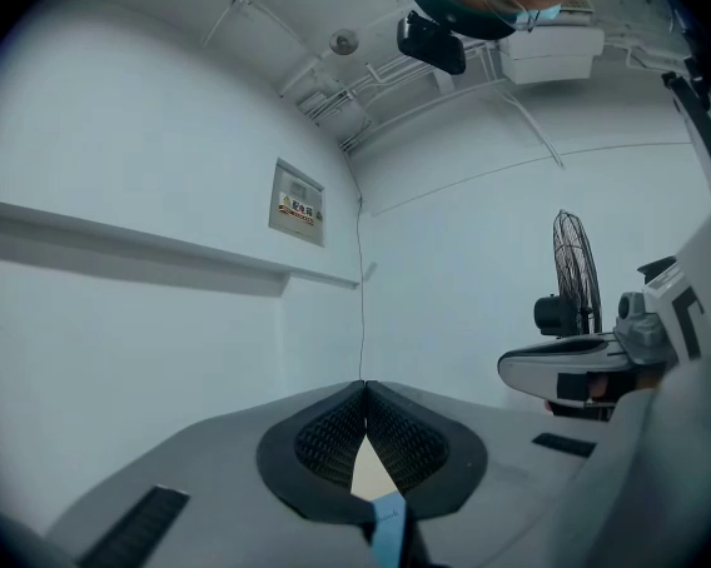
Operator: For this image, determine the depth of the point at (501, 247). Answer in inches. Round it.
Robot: ~46 inches
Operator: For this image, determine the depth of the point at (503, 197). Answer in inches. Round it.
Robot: ~46 inches
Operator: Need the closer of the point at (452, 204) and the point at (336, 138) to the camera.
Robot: the point at (452, 204)
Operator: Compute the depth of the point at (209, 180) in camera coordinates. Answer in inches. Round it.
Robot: ~30 inches
